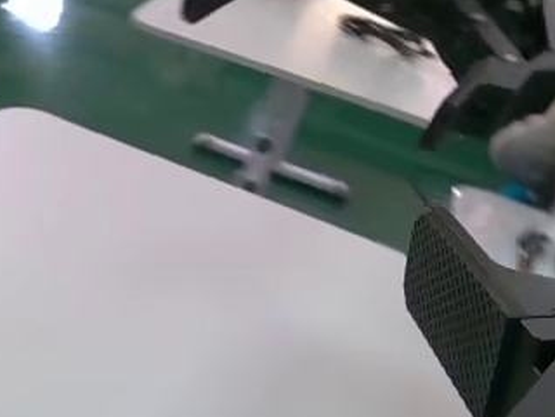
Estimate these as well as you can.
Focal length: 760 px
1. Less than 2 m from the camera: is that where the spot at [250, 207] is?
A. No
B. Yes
B
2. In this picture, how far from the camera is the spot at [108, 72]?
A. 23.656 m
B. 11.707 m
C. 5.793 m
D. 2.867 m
D
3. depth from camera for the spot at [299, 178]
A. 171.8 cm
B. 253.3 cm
B
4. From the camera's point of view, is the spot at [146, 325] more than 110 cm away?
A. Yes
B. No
B
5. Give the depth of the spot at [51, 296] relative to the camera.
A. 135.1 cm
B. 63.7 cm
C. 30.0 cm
B
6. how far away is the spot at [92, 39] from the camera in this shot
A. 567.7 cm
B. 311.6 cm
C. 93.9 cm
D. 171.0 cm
B
